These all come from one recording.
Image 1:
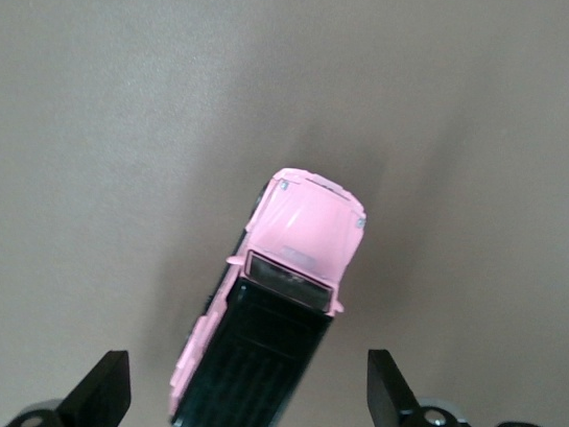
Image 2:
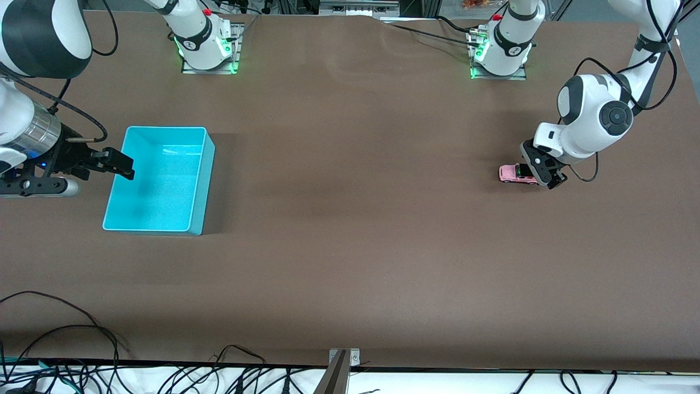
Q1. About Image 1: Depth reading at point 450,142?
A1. 21.6 centimeters

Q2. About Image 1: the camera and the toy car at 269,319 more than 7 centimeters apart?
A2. Yes

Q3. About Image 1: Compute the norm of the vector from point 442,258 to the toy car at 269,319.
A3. 11.2 centimeters

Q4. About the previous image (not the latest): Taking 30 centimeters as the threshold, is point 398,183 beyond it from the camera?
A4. No

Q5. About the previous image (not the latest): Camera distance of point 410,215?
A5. 22.0 centimeters

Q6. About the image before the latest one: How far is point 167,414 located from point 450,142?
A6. 21.3 centimeters

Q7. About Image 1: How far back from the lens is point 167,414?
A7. 22.1 centimeters

